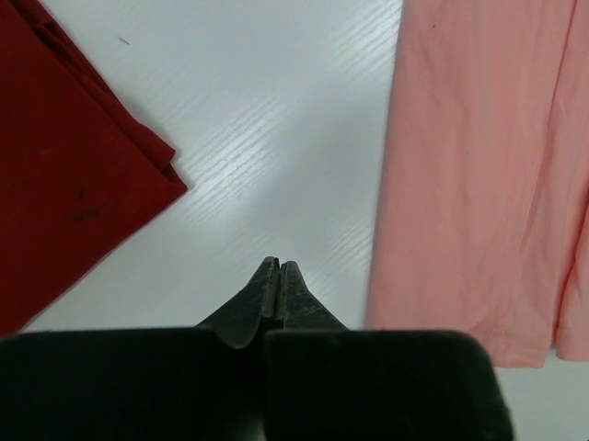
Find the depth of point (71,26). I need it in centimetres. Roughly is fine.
22 cm
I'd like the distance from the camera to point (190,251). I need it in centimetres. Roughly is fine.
25 cm
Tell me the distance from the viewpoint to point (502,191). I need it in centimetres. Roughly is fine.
24 cm
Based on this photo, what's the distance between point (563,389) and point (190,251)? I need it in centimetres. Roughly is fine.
31 cm
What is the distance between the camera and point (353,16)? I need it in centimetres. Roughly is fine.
22 cm
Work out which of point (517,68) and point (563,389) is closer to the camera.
point (517,68)
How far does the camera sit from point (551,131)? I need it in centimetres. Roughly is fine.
24 cm
